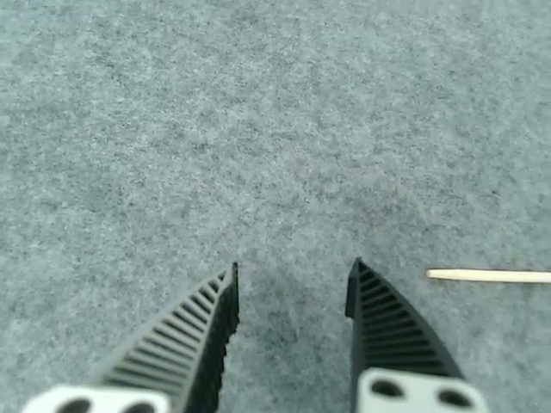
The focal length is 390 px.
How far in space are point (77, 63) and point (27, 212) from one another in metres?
0.079

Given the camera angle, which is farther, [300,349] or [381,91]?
[381,91]

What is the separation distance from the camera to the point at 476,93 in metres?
0.216

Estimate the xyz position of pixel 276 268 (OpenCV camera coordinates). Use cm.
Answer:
(0.1, 2.6, 17.0)

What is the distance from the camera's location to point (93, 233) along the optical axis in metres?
0.166

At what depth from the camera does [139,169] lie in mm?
178

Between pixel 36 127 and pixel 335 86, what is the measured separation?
0.480 ft

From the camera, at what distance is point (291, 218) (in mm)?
179

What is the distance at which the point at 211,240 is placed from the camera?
0.561 ft

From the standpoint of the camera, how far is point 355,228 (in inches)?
7.11

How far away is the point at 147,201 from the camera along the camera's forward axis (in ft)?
0.568

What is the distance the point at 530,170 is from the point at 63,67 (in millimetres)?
243

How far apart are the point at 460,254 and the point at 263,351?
0.102 metres

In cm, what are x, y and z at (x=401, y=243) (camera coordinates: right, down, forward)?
(6.0, 1.6, 18.1)

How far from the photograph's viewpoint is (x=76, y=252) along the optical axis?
162mm

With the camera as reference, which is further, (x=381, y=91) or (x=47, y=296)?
(x=381, y=91)

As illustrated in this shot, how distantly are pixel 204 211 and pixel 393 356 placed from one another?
0.112 meters

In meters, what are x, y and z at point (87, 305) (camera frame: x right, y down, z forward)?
(-0.074, 0.039, 0.156)

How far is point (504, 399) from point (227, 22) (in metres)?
0.224

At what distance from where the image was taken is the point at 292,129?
0.637ft
